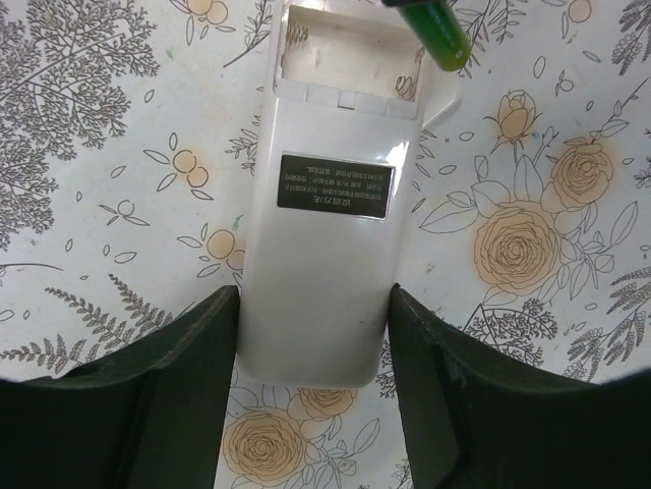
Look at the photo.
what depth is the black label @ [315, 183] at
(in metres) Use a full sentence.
From the lens, the black label @ [315, 183] is about 0.131 m away.
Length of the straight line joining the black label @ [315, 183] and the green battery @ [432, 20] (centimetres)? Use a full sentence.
The direct distance between the black label @ [315, 183] and the green battery @ [432, 20] works out to 5.8 cm.
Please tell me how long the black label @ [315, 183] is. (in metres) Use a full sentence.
The span of the black label @ [315, 183] along its longest direction is 0.037 m.
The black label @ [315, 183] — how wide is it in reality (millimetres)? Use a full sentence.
The width of the black label @ [315, 183] is 17 mm.
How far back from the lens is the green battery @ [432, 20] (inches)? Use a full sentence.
The green battery @ [432, 20] appears at a camera distance of 3.5 in.
